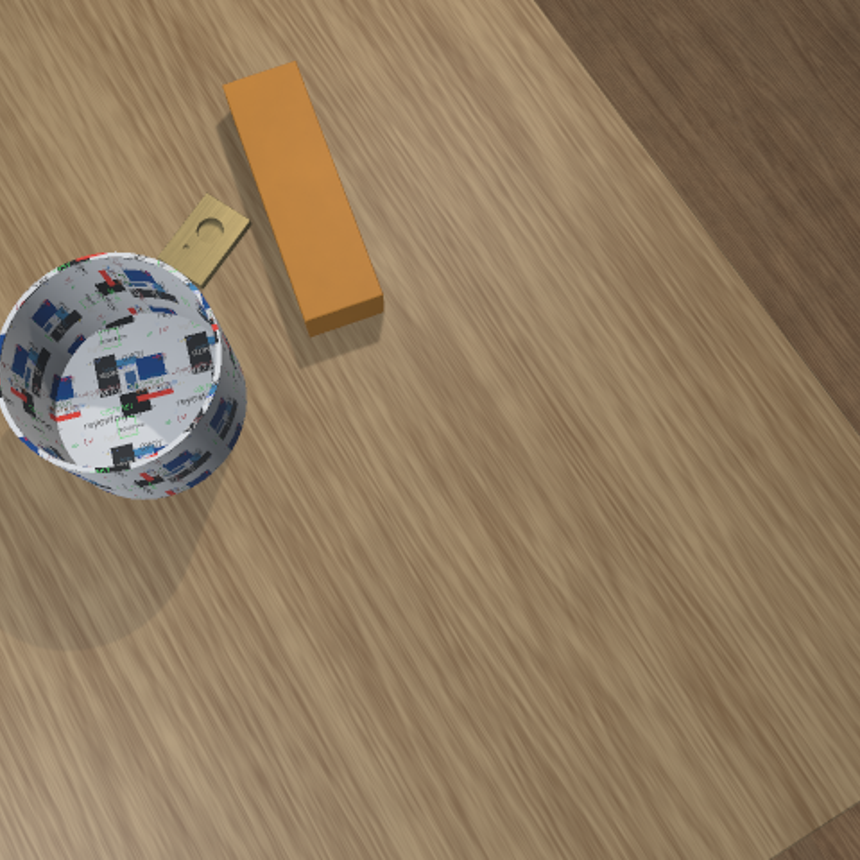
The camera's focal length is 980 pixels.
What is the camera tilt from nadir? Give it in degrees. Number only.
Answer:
13
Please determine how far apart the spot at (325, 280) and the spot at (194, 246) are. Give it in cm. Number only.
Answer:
12
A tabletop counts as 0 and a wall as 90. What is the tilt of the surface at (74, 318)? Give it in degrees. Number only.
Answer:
90
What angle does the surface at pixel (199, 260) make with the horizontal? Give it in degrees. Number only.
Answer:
0
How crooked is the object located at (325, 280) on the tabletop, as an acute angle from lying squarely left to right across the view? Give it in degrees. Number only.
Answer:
70
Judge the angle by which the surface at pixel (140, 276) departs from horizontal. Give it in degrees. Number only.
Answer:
90
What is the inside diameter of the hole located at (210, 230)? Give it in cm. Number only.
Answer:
2
